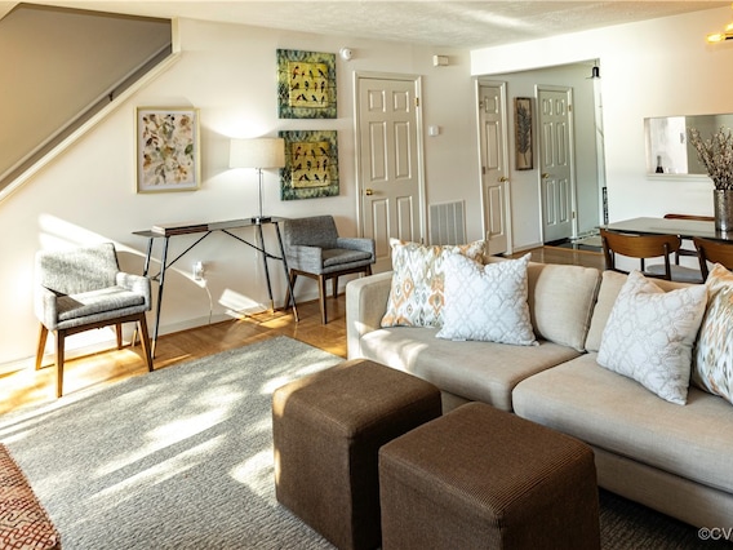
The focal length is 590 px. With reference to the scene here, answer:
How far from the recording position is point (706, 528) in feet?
5.90

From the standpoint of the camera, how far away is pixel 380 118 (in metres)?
5.96

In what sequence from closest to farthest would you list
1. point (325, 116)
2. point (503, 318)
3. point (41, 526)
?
point (41, 526) < point (503, 318) < point (325, 116)

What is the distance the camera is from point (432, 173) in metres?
6.53

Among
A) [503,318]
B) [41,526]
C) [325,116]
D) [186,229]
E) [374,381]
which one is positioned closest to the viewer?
[41,526]

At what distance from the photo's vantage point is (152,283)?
4.68 m

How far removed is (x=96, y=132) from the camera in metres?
4.29

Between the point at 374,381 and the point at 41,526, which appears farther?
the point at 374,381

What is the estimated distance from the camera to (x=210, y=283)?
16.2 feet

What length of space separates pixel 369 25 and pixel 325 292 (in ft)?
7.67

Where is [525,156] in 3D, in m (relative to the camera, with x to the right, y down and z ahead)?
(2.01, -1.49, 7.45)

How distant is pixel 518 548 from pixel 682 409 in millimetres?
840

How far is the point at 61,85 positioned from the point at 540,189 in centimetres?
553

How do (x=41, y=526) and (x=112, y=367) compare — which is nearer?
(x=41, y=526)

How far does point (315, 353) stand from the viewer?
13.3 feet

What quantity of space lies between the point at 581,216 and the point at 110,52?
20.2 feet

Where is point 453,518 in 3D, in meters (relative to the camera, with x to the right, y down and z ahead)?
(0.23, 0.63, 1.54)

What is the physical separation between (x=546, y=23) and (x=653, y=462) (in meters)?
4.57

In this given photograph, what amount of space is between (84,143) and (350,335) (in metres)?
2.54

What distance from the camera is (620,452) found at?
1.98 m

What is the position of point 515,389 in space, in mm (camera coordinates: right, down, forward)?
(582, 446, 2310)

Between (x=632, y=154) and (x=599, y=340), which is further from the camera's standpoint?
(x=632, y=154)

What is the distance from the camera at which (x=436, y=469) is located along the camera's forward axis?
1614 mm
